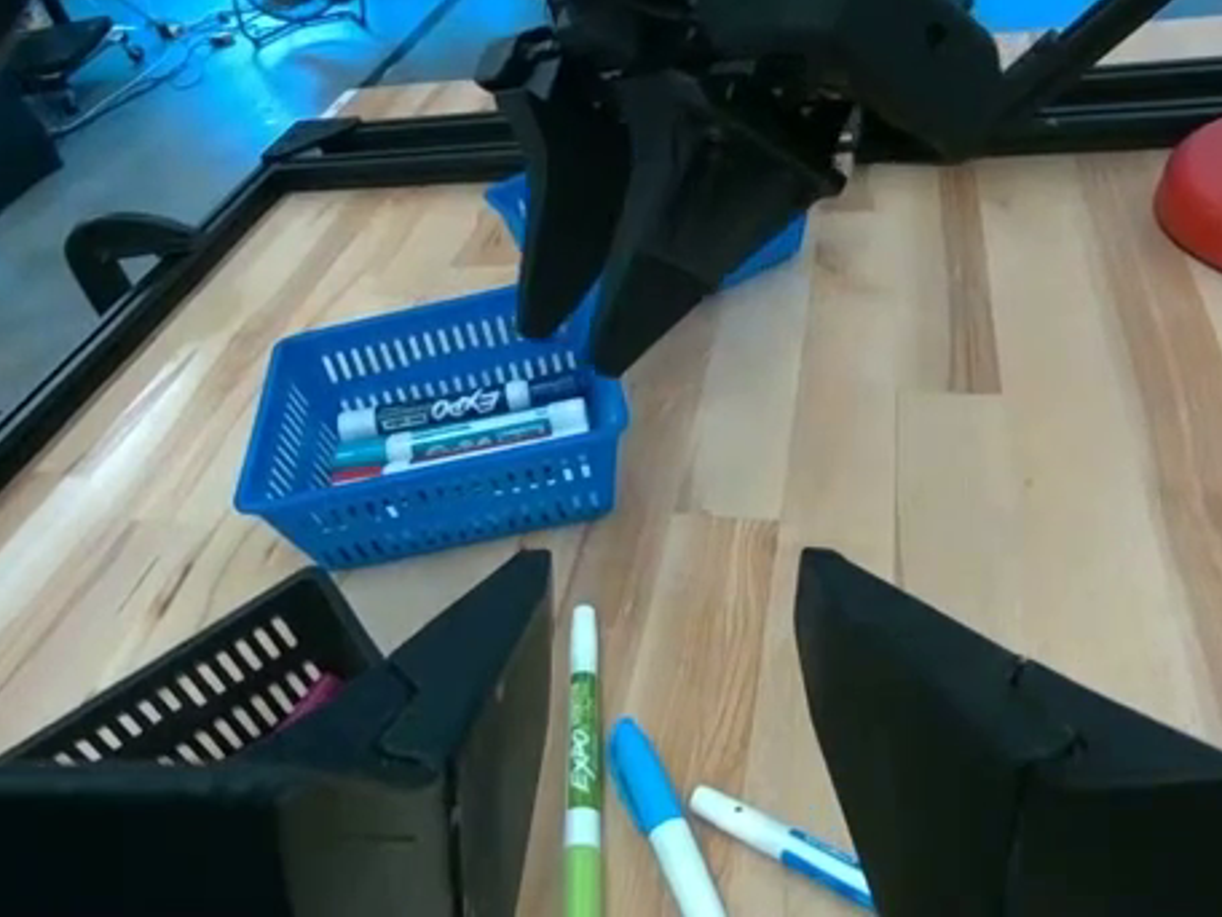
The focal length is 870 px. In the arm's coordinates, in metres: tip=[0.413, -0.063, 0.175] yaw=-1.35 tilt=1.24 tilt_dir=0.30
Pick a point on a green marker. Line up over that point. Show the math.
Green marker: at (585, 736)
Going straight down, the gripper lands: below the picture
Offset right in the picture ≈ -0.050 m
Offset up in the picture ≈ 0.086 m
Picture right, in the arm's axes = (cos(yaw), sin(yaw)) = (cos(-1.35), sin(-1.35)) = (0.219, -0.976)
Picture up, in the arm's axes = (-sin(yaw), cos(yaw)) = (0.976, 0.219)
Move = offset right × picture right + offset up × picture up = -0.050 × (0.219, -0.976) + 0.086 × (0.976, 0.219) = (0.073, 0.068) m
Target = tip + move = (0.413, -0.063) + (0.073, 0.068) = (0.486, 0.005) m
Length of the move = √(0.073² + 0.068²) = 0.100 m
Lined up already (within 0.02 m)? 0.100 ≥ 0.02, so no
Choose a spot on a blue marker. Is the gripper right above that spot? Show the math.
Blue marker: at (660, 824)
Going straight down, the gripper lands: below the picture
Offset right in the picture ≈ -0.028 m
Offset up in the picture ≈ 0.054 m
Picture right, in the arm's axes = (cos(yaw), sin(yaw)) = (cos(-1.35), sin(-1.35)) = (0.219, -0.976)
Picture up, in the arm's axes = (-sin(yaw), cos(yaw)) = (0.976, 0.219)
Move = offset right × picture right + offset up × picture up = -0.028 × (0.219, -0.976) + 0.054 × (0.976, 0.219) = (0.047, 0.039) m
Target = tip + move = (0.413, -0.063) + (0.047, 0.039) = (0.460, -0.024) m
Length of the move = √(0.047² + 0.039²) = 0.061 m
Lined up (within 0.02 m)? 0.061 ≥ 0.02, so no
